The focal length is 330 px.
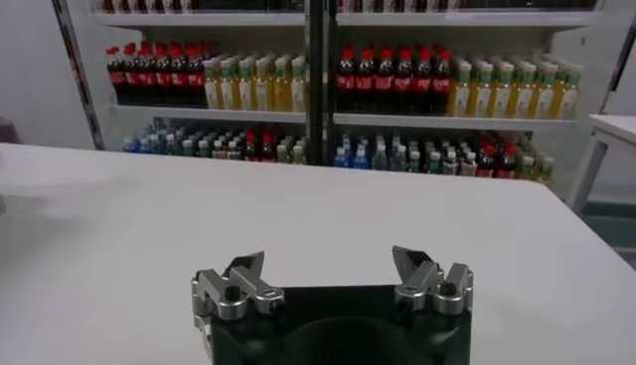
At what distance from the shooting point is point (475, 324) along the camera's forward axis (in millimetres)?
311

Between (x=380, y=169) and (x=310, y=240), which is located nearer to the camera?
(x=310, y=240)

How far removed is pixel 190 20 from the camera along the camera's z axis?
4.091 ft

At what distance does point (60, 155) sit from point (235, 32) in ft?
3.500

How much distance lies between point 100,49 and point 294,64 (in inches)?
42.93

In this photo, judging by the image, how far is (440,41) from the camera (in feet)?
4.648

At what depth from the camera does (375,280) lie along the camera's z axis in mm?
365

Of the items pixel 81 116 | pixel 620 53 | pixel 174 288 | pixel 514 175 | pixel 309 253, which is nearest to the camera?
pixel 174 288

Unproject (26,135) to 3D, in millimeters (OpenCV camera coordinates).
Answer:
(-2028, -351, 2243)

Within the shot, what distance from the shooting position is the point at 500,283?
361 mm

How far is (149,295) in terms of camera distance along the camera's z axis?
34.5 centimetres

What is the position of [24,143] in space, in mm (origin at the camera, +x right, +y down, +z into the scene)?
(-2063, -300, 2268)

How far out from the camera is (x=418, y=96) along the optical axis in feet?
4.086

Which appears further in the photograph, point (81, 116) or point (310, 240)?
point (81, 116)

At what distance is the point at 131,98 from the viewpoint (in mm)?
1422

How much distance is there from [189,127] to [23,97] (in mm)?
1417

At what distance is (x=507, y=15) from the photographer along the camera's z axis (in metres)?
1.096

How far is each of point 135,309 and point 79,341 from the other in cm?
4.8

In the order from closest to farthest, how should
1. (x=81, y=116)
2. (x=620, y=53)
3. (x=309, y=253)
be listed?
(x=309, y=253) < (x=620, y=53) < (x=81, y=116)

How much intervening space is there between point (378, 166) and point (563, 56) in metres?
0.858

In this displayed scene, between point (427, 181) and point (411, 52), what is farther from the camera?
point (411, 52)

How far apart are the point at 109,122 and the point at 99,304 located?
1428 millimetres

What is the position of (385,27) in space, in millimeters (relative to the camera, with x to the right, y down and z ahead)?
(269, -675, 1389)
